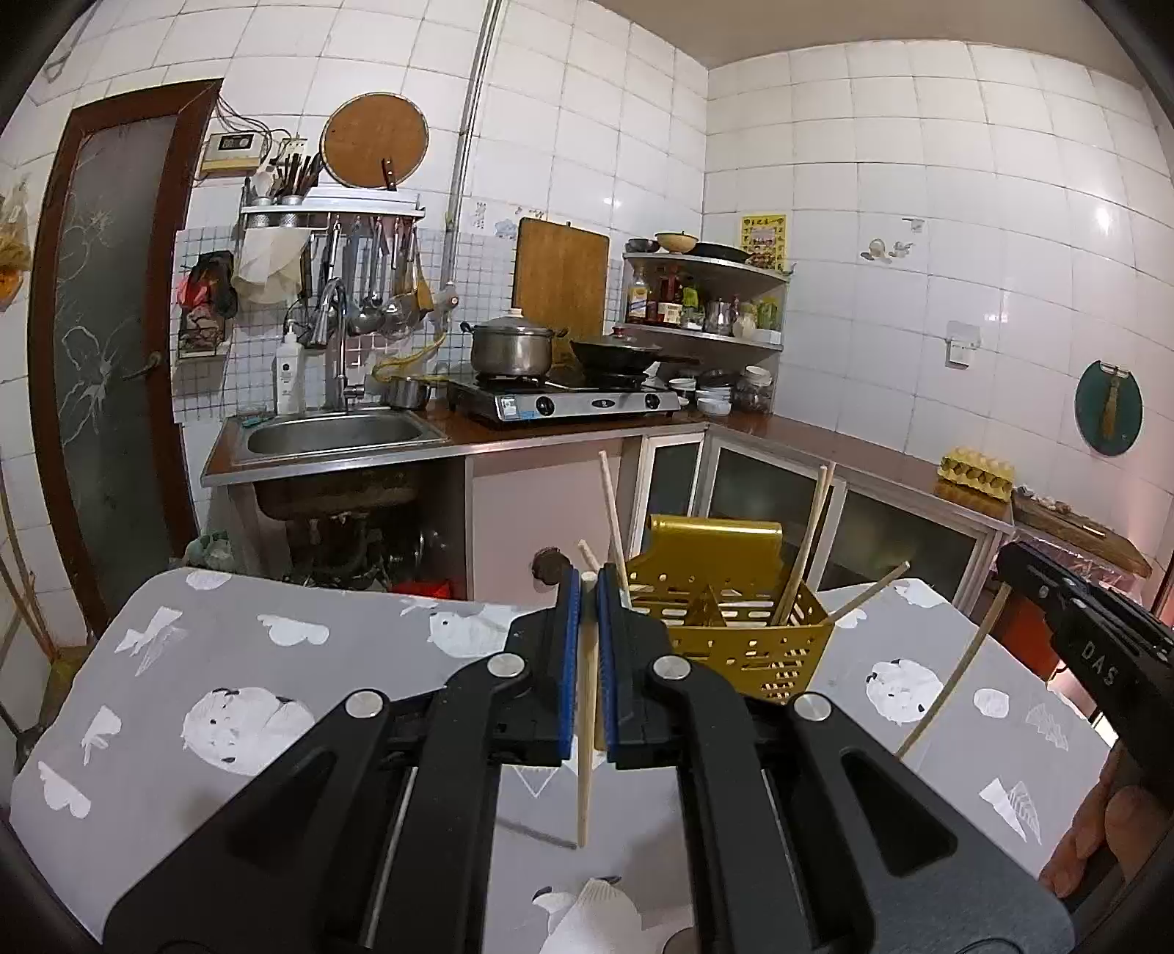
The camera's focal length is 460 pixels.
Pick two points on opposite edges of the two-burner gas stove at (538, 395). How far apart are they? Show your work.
Physical size ≈ 76.0 cm
Opposite edges: (448, 395), (676, 395)
Size in the image = 676 − 448 = 228 px
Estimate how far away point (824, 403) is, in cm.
177.2
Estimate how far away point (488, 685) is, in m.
0.067
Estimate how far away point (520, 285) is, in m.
1.581
